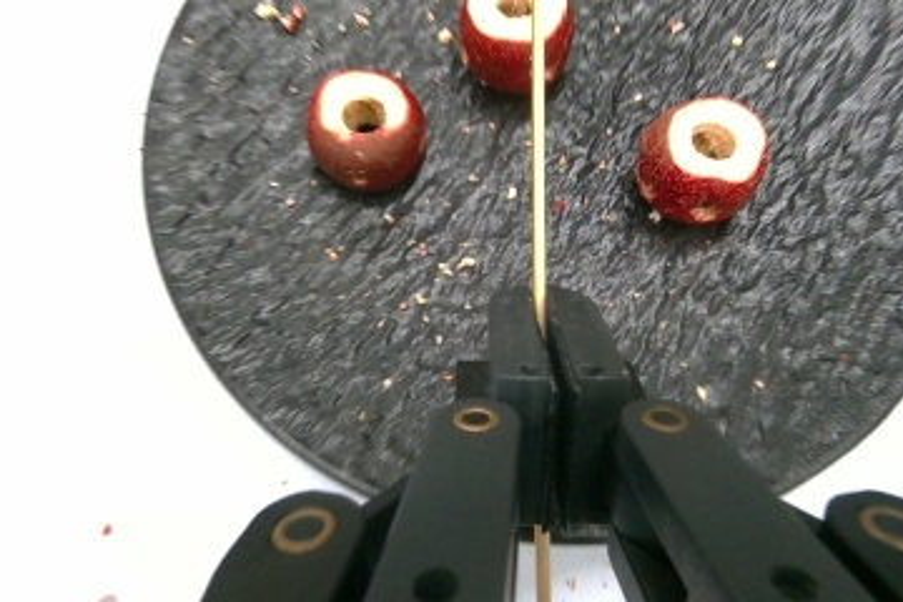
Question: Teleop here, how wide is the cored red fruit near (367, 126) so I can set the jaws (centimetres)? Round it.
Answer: 3 centimetres

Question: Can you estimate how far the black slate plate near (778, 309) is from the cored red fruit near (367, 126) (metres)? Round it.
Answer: 0.11 metres

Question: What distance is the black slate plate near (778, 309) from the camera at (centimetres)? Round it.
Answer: 13 centimetres

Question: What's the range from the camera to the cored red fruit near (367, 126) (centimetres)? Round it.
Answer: 14 centimetres

